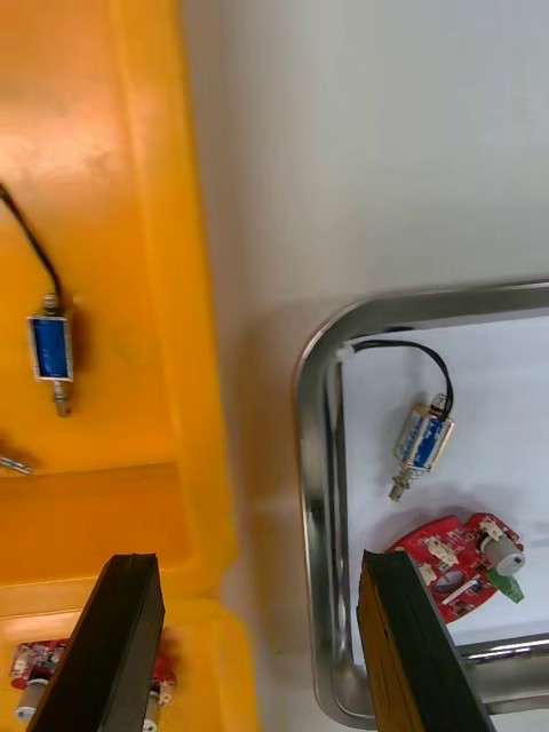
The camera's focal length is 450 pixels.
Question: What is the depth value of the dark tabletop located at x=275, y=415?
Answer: not visible

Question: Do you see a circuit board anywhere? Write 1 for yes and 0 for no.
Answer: 1

